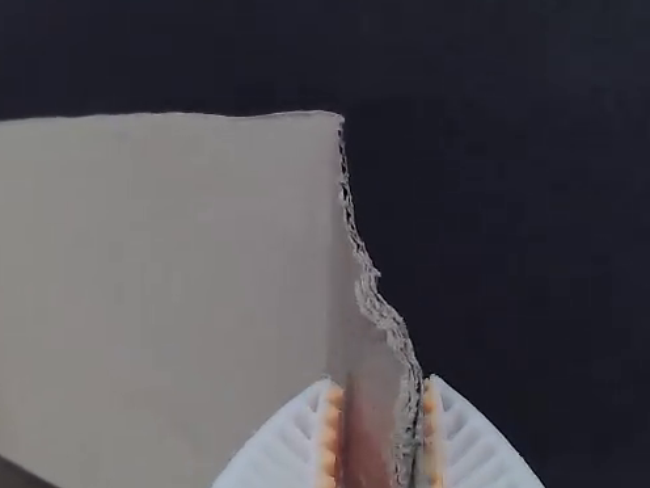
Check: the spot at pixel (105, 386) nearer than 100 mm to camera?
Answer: Nope.
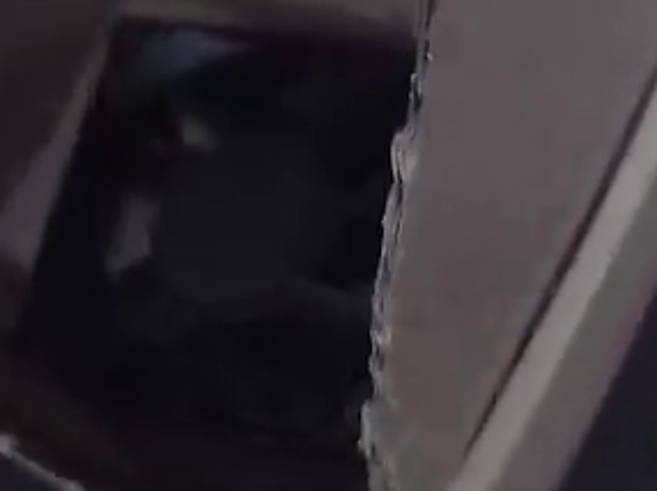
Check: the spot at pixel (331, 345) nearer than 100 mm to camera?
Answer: Nope.
